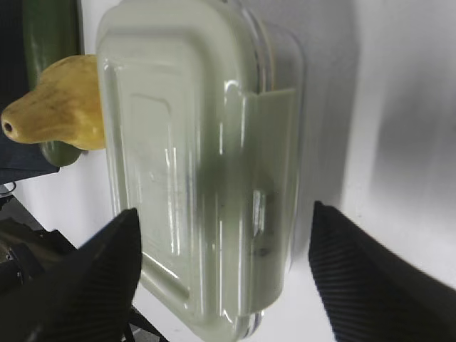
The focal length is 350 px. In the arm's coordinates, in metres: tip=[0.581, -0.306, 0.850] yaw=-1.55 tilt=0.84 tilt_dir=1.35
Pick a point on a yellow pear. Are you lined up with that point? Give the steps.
Yellow pear: at (60, 110)
Where the gripper would land if lowered straight down: (242, 224)
Gap right in the image ≈ -0.158 m
Gap up in the image ≈ 0.027 m
Image right, in the arm's axes = (cos(yaw), sin(yaw)) = (cos(-1.55), sin(-1.55)) = (0.021, -1.000)
Image up, in the arm's axes = (-sin(yaw), cos(yaw)) = (1.000, 0.021)
Move = gap right × image right + gap up × image up = -0.158 × (0.021, -1.000) + 0.027 × (1.000, 0.021) = (0.024, 0.159) m
Goal = tip + move = (0.581, -0.306) + (0.024, 0.159) = (0.605, -0.147) m
Distance to move = √(0.024² + 0.159²) = 0.161 m
Lined up (within 0.02 m)? 0.161 ≥ 0.02, so no
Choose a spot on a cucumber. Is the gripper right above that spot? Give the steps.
Cucumber: at (50, 21)
Where the gripper would land if lowered straight down: (242, 224)
Gap right in the image ≈ -0.254 m
Gap up in the image ≈ 0.092 m
Image right, in the arm's axes = (cos(yaw), sin(yaw)) = (cos(-1.55), sin(-1.55)) = (0.021, -1.000)
Image up, in the arm's axes = (-sin(yaw), cos(yaw)) = (1.000, 0.021)
Move = gap right × image right + gap up × image up = -0.254 × (0.021, -1.000) + 0.092 × (1.000, 0.021) = (0.087, 0.256) m
Goal = tip + move = (0.581, -0.306) + (0.087, 0.256) = (0.668, -0.050) m
Distance to move = √(0.087² + 0.256²) = 0.270 m
Lined up (within 0.02 m)? 0.270 ≥ 0.02, so no
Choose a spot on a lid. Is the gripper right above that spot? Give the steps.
Lid: at (201, 142)
Where the gripper would land if lowered straight down: (242, 224)
Gap right in the image ≈ -0.014 m
Gap up in the image ≈ 0.028 m
Image right, in the arm's axes = (cos(yaw), sin(yaw)) = (cos(-1.55), sin(-1.55)) = (0.021, -1.000)
Image up, in the arm's axes = (-sin(yaw), cos(yaw)) = (1.000, 0.021)
Move = gap right × image right + gap up × image up = -0.014 × (0.021, -1.000) + 0.028 × (1.000, 0.021) = (0.028, 0.015) m
Goal = tip + move = (0.581, -0.306) + (0.028, 0.015) = (0.609, -0.291) m
Distance to move = √(0.028² + 0.015²) = 0.032 m
Lined up (within 0.02 m)? 0.032 ≥ 0.02, so no
